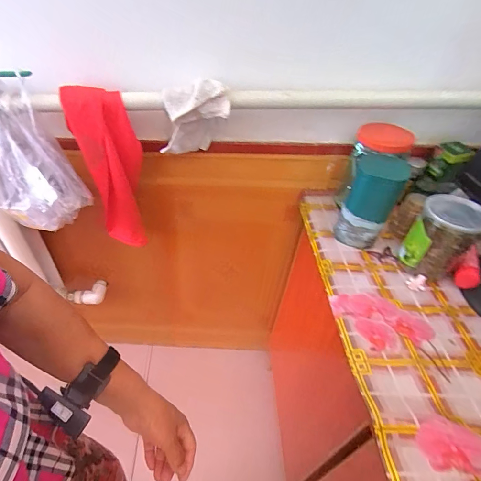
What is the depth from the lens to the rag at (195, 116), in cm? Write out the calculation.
Edges: (197, 79), (197, 151)
Real size parallel to the image plane ~ 13.9 cm
Size in pixels = 151 - 79 = 72 px
Focal length ~ 320 px
Distance = focal length * real size / size in pixels = 320 * 13.9 / 72 = 61.8 cm
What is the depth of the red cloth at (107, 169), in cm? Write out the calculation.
Edges: (82, 86), (143, 245)
Real size parallel to the image plane ~ 35.8 cm
Size in pixels = sqrt((143 - 82)**2 + (245 - 86)**2) = 170 px
Distance = focal length * real size / size in pixels = 320 * 35.8 / 170 = 67.4 cm
